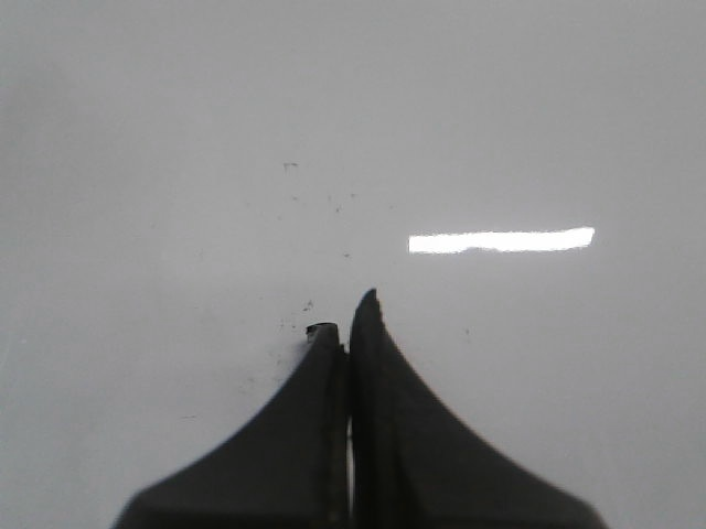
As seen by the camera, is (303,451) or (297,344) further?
(297,344)

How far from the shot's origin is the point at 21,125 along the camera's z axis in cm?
36.3

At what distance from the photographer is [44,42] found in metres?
0.366

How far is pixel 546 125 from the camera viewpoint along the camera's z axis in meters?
0.350

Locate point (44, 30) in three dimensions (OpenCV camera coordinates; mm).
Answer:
(-208, -141, 366)

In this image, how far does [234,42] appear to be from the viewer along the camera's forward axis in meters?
0.359

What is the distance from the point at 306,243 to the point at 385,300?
63 millimetres

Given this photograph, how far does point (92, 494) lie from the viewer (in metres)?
0.346

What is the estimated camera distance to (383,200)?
351 millimetres

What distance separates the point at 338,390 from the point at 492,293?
259mm

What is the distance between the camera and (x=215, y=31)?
0.360 meters

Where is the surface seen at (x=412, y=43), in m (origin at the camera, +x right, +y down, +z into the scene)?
(0.038, -0.129, 0.356)

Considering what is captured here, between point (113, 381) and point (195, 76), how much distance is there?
0.674 feet

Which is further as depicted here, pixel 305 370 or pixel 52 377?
pixel 52 377

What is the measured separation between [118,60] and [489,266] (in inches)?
10.99

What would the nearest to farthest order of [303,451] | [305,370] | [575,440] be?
[303,451] → [305,370] → [575,440]

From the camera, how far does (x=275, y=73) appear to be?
357 millimetres

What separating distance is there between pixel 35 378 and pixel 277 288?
16.6cm

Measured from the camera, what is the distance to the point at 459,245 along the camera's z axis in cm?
34.8

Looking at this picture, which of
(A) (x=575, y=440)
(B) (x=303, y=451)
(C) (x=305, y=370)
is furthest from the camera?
(A) (x=575, y=440)

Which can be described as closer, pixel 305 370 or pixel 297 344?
pixel 305 370

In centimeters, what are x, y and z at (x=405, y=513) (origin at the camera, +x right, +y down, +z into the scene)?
(0.6, 3.2, 6.4)

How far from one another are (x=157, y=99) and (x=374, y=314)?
0.297 metres
